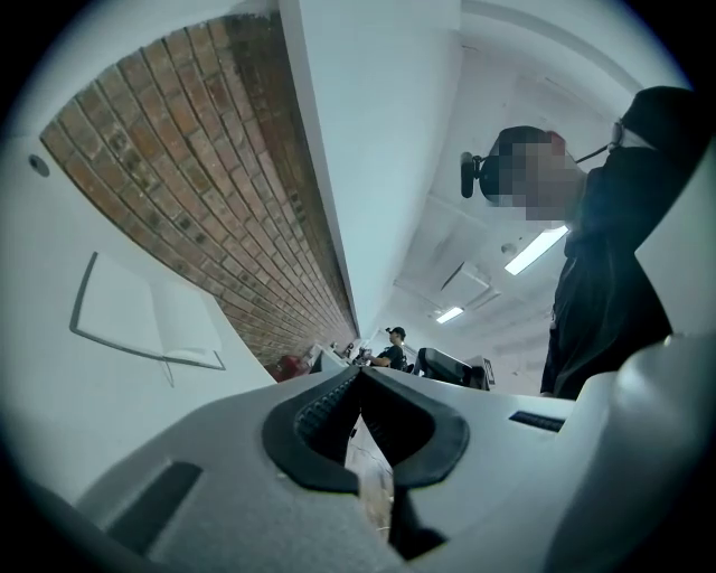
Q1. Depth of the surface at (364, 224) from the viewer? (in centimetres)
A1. Roughly 113.4 centimetres from the viewpoint.

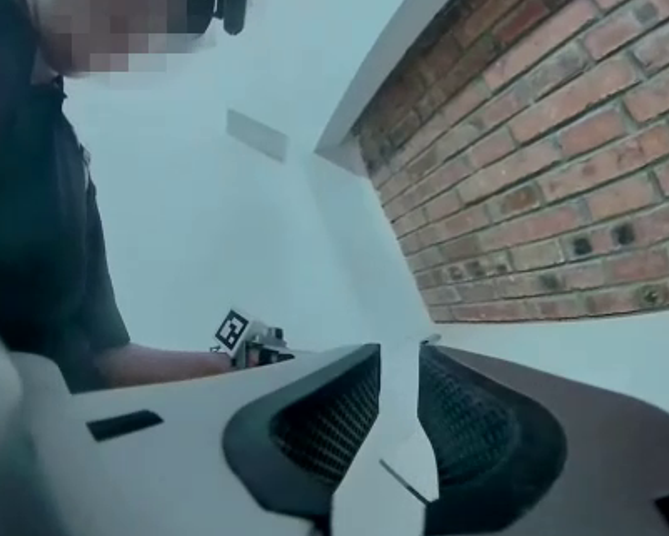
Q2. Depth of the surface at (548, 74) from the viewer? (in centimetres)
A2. Roughly 23.2 centimetres from the viewpoint.

